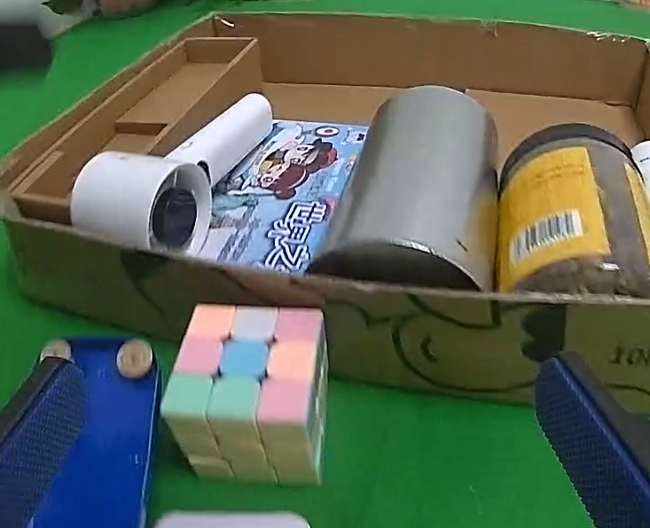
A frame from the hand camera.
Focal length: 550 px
> Find the depth of the point at (497, 200). I need it in centimetres. A rough figure will do. Digits only.
29
> Find the depth of the point at (418, 147). I need it in centimetres. A rough figure will do. Digits only.
29
> Find the depth of the point at (554, 157). I need it in centimetres. A rough figure will do. Digits only.
26
> Find the depth of the point at (508, 446). I need it in centimetres. A rough figure will do. Digits only.
23
> Find the depth of the point at (452, 202). I need it in centimetres. A rough figure will do. Digits only.
26
> Find the depth of the point at (427, 462). I need it in centimetres. A rough figure will do. Digits only.
23
